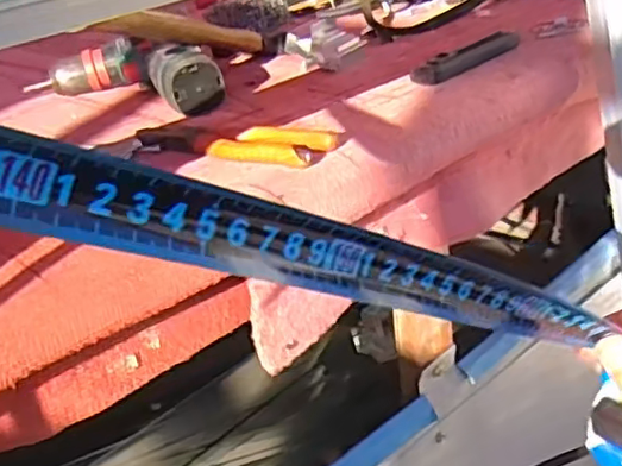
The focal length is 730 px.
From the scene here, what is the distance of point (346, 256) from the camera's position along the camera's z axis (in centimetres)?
22.6

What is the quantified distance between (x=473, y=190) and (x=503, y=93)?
96 millimetres

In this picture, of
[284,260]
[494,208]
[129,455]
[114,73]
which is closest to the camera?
[284,260]

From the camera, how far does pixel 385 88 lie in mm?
641

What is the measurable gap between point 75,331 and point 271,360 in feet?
0.589

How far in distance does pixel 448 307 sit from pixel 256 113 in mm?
400

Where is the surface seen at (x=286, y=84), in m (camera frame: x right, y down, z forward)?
(-0.024, -0.139, 0.690)

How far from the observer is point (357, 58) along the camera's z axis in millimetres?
748

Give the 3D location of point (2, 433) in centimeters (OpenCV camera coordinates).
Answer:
(-17.2, 11.2, 40.5)

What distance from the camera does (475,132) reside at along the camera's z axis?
573mm

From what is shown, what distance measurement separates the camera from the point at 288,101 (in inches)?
25.37

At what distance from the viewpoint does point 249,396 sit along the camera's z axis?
91.7 centimetres

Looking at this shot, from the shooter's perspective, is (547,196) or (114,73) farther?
(547,196)

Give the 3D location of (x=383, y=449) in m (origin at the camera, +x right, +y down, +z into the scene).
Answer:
(0.065, 0.196, 0.666)

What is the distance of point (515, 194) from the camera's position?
70.8 centimetres

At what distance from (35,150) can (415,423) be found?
0.572 m

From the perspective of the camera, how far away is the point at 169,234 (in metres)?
0.189

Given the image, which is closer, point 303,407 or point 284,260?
point 284,260

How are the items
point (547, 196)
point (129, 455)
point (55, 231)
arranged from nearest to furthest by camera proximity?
1. point (55, 231)
2. point (129, 455)
3. point (547, 196)

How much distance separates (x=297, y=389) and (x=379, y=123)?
49.3cm

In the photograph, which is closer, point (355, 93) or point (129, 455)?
point (355, 93)

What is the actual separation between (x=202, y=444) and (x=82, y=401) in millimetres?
477

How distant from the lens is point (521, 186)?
0.714m
